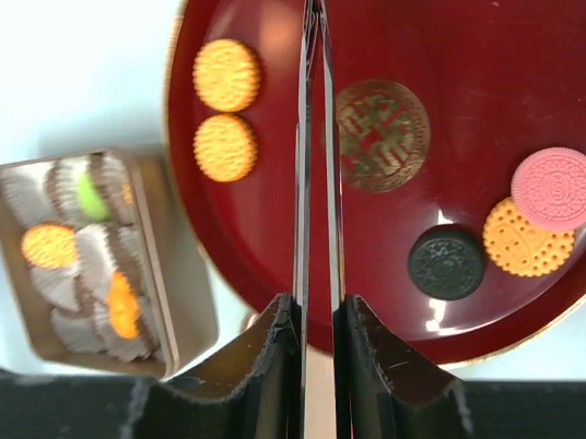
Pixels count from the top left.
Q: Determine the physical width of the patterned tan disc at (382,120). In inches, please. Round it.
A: 2 in
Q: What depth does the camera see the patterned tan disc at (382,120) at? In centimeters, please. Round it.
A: 26 cm
